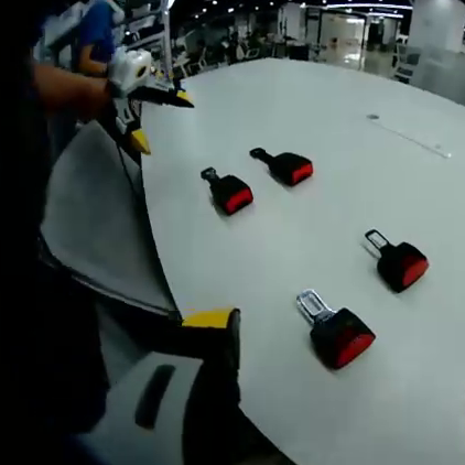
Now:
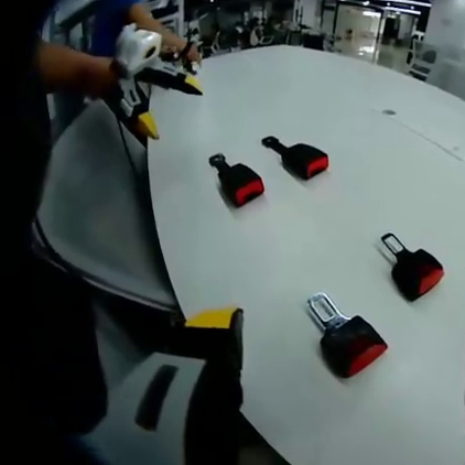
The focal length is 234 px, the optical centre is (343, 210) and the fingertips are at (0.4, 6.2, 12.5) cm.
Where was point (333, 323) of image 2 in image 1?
[321, 316]
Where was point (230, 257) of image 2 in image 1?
[224, 262]
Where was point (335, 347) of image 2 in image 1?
[324, 339]
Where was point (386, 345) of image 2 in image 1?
[373, 335]
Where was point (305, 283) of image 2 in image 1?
[295, 281]
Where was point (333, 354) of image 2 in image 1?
[323, 346]
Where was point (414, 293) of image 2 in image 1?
[400, 285]
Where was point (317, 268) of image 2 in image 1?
[305, 267]
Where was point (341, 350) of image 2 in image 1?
[330, 342]
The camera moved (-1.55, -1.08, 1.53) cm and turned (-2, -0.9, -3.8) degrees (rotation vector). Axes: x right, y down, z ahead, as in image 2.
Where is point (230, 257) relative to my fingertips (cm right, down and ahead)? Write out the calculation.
Same point in image 1: (224, 262)
Lens distortion: large, but it mostly cancels out here
Without the rotation = (224, 262) rotated by (2, 0.9, 3.8) degrees = (226, 245)
Parallax in y = 245 - 257 = -12 px
Pixels from centre = 245 - 210 = 35 px
Depth = (focal length * move down - pixels from centre * move ahead) / parallax = (234 * (-1.08) - 35 * 1.53) / (-12) = (-252.72 - 53.55) / (-12) = -306.27 / (-12) = 25.5 cm
Right of the camera: about -13.5 cm
Down from the camera: about 5.7 cm
Offset = (right, down, depth) - fingertips = (-13.5, 5.7, 25.5) - (0.4, 6.2, 12.5) = (-13.9, -0.5, 13.0) cm
Would the fingertips close on that exact spot? no
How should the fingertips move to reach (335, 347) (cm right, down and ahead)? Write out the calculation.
Same point in image 1: (324, 339)
Lens distortion: too large to triangulate
Depth: about 18.0 cm
Right of the camera: about -0.8 cm
Down from the camera: about 12.0 cm
Offset = (right, down, depth) - fingertips = (-0.8, 12.0, 18.0) - (0.4, 6.2, 12.5) = (-1.2, 5.8, 5.5) cm
Would the fingertips close on that exact spot? no
